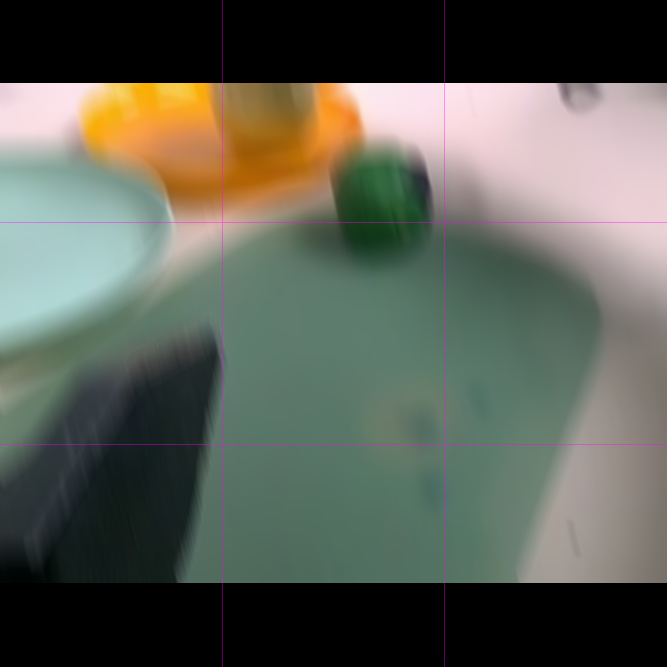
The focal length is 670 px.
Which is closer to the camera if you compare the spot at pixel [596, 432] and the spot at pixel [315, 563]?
The spot at pixel [315, 563].
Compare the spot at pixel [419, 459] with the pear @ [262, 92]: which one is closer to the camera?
The spot at pixel [419, 459].
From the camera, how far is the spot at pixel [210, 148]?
0.472m.
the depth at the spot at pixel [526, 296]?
0.343m.
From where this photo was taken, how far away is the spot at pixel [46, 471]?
0.066m.
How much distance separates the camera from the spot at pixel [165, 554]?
0.082m.
